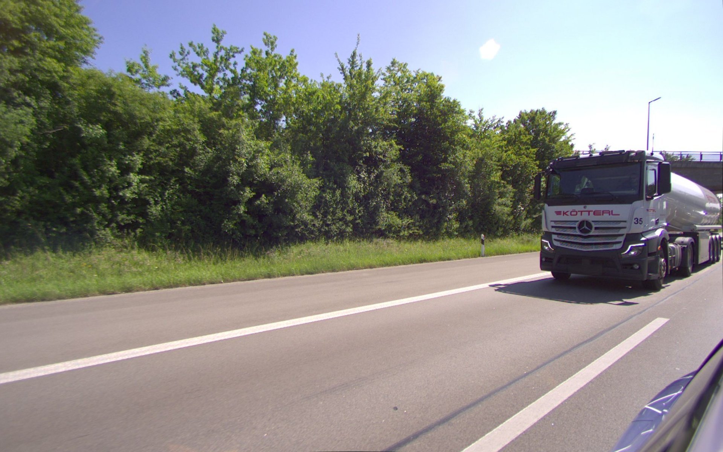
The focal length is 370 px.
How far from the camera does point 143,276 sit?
10.2 m

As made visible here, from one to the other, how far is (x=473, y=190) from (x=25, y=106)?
2231 centimetres

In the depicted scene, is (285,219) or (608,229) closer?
(608,229)

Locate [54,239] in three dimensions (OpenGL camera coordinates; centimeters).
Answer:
(-852, -49, -1054)

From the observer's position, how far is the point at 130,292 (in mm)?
8195

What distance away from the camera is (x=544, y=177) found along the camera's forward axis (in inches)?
405

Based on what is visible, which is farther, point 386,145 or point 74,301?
point 386,145

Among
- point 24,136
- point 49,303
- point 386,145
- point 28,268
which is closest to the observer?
point 49,303

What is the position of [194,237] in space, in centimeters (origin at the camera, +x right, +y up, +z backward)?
(-563, -54, -1297)

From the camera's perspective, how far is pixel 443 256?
624 inches

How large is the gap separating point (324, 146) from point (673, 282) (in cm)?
1485

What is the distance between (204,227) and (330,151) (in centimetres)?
682

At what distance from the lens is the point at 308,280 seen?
32.7ft

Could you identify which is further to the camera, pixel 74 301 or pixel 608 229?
pixel 608 229

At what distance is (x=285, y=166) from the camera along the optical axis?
554 inches

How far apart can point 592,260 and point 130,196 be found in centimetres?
1285

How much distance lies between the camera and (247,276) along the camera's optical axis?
33.6 ft

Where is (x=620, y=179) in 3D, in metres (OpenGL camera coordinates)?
(7.11, 1.09, -10.07)

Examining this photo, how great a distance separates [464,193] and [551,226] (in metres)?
14.8

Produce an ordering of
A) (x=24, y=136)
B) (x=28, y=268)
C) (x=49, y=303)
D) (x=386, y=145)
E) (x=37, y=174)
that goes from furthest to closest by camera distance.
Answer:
(x=386, y=145) → (x=37, y=174) → (x=24, y=136) → (x=28, y=268) → (x=49, y=303)

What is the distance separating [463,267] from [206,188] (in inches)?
370

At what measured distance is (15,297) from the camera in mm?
7238

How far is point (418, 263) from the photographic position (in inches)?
562
